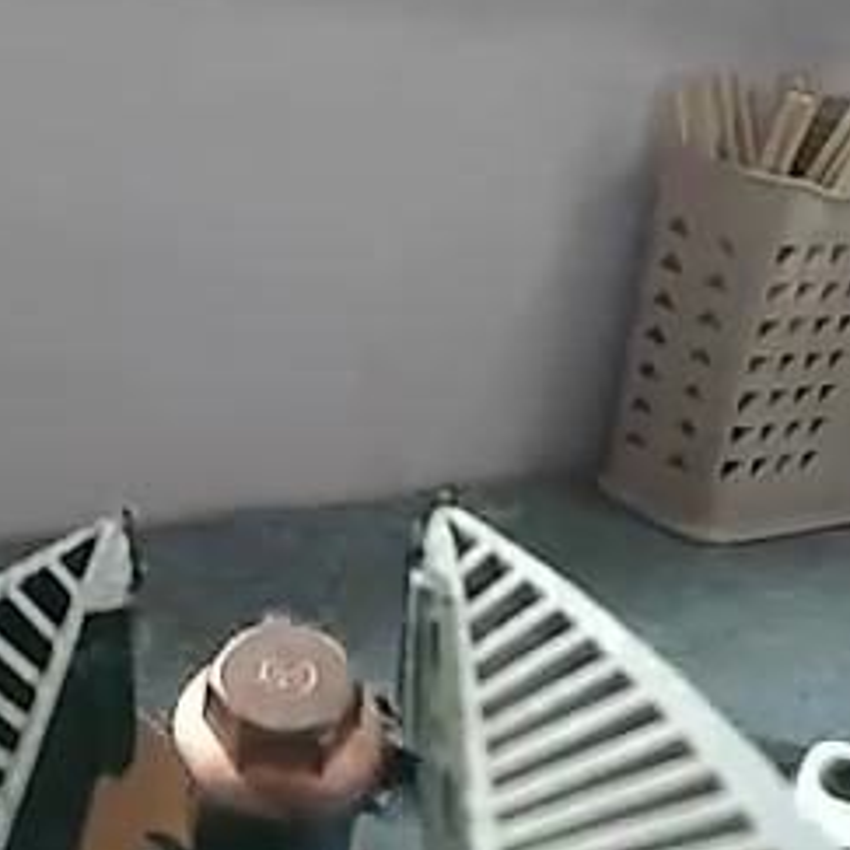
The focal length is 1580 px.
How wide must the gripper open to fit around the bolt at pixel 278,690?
1.5 centimeters.

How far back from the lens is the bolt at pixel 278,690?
15.5 centimeters.

